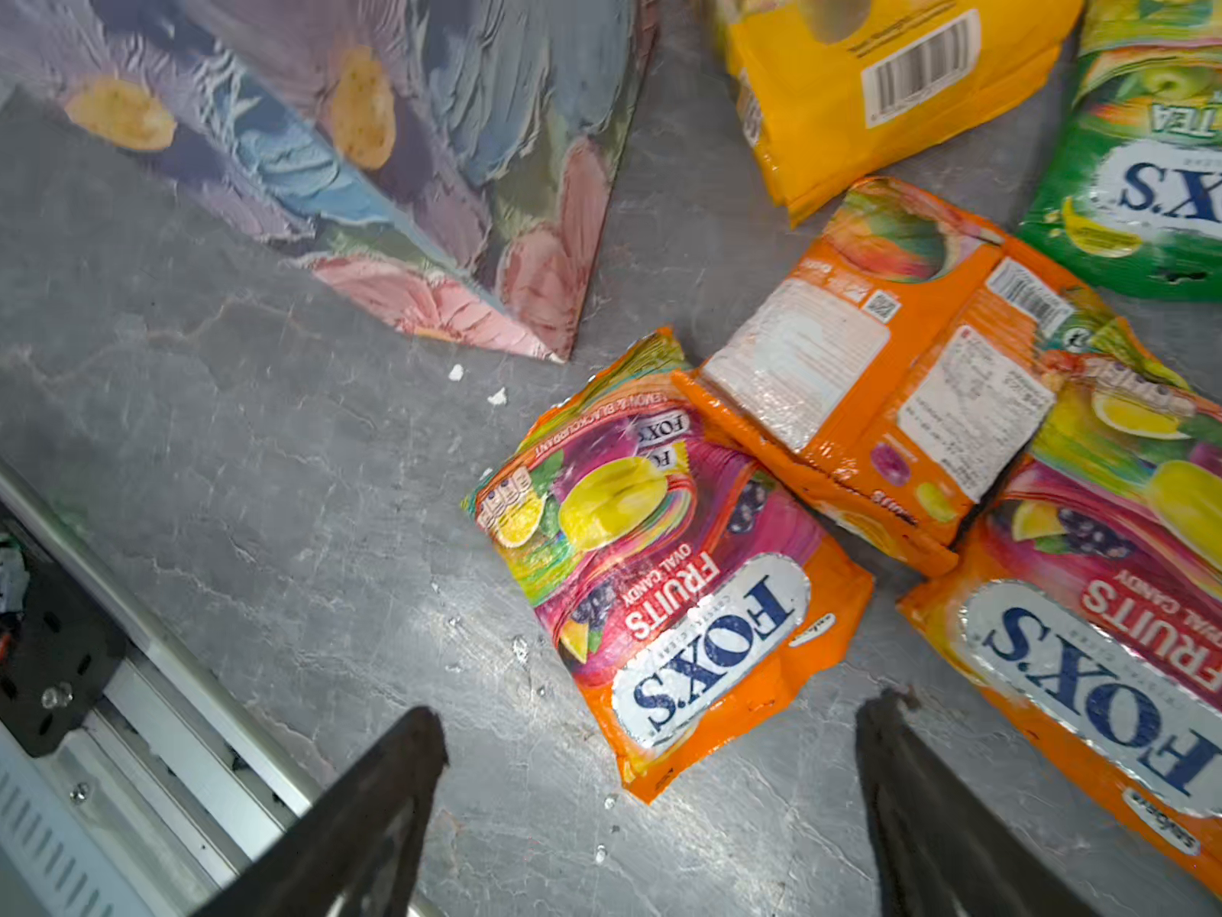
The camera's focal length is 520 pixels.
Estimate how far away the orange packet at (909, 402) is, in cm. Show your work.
Physical size: about 14.7 cm
Opposite edges: (813, 506), (1044, 257)
Size in the image = sqrt((1044 - 813)^2 + (506 - 257)^2) = 340 px
Distance from the camera = focal length * physical size / size in the image = 520 * 14.7 / 340 = 22.5 cm
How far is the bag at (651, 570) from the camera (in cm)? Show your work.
Physical size: about 11.7 cm
Opposite edges: (554, 645), (772, 479)
Size in the image = sqrt((772 - 554)^2 + (645 - 479)^2) = 274 px
Distance from the camera = focal length * physical size / size in the image = 520 * 11.7 / 274 = 22.2 cm
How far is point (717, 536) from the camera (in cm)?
21.9
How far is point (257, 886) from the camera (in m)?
0.063
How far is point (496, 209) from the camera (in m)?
0.195
